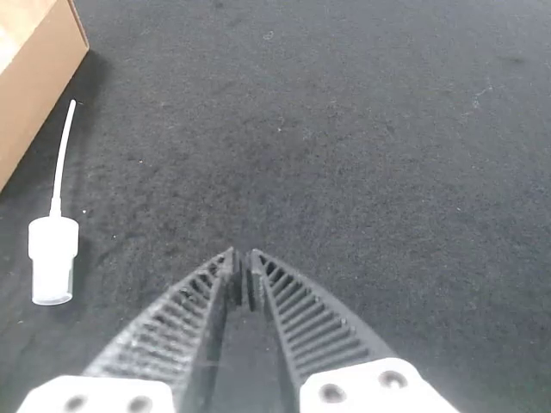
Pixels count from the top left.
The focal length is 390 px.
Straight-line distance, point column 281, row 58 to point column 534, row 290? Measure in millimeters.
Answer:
The distance is about 230mm.
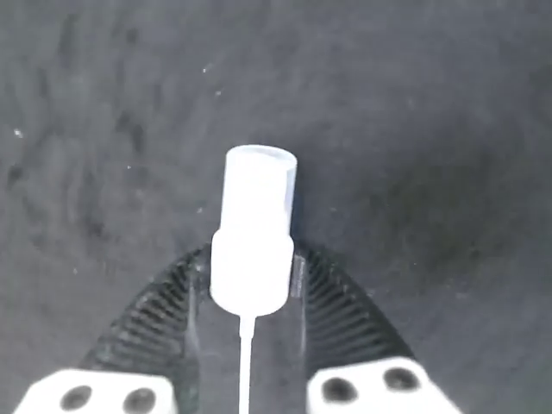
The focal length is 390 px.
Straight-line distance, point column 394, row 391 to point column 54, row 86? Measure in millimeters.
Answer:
The distance is about 109mm.
